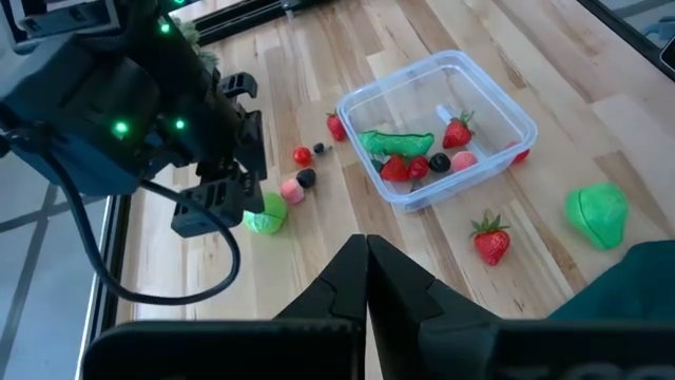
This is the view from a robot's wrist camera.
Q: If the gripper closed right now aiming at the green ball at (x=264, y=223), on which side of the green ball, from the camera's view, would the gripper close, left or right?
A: Right
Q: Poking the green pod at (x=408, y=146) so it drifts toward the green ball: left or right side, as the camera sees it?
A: Right
